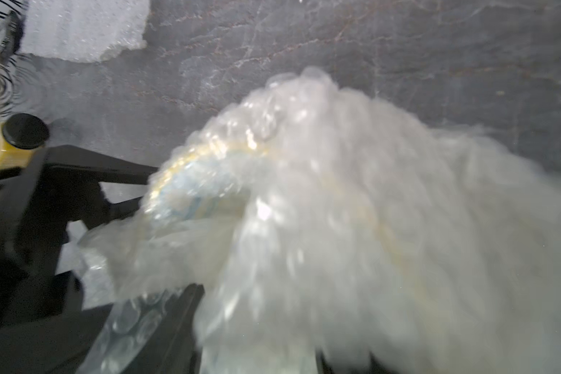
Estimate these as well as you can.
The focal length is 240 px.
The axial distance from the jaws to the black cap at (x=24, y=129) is 9 in.
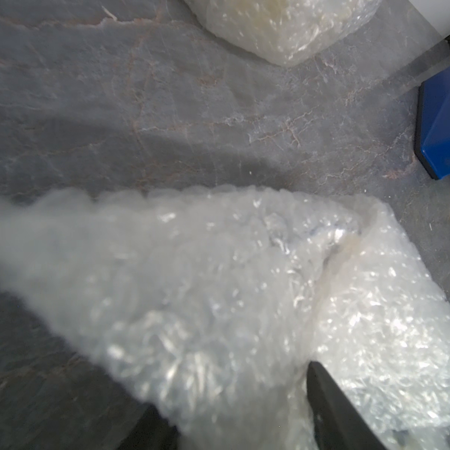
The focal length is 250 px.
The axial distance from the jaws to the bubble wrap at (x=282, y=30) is 3 in.
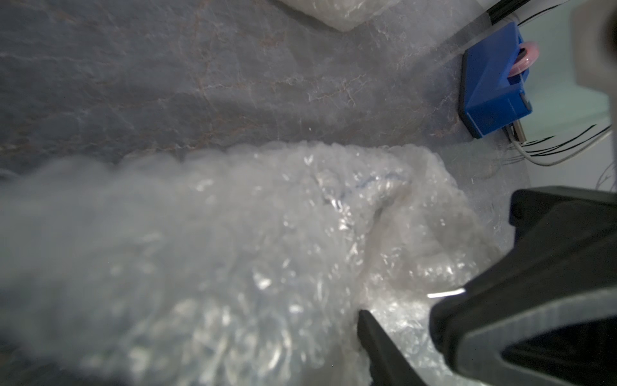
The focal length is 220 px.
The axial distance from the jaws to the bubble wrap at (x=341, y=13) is 4 in.
